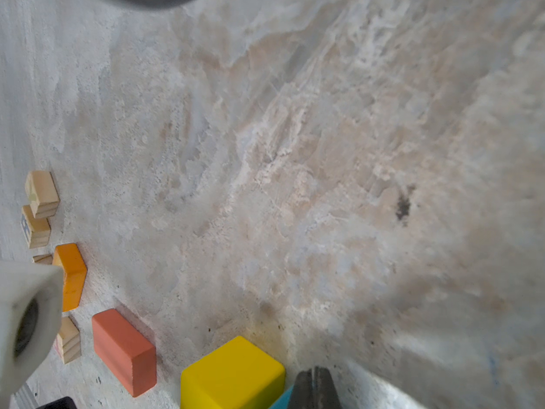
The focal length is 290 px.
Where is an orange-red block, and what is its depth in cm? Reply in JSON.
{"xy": [125, 350], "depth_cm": 18.9}
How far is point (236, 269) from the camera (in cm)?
13.4
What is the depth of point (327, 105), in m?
0.10
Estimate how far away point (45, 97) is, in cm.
24.3
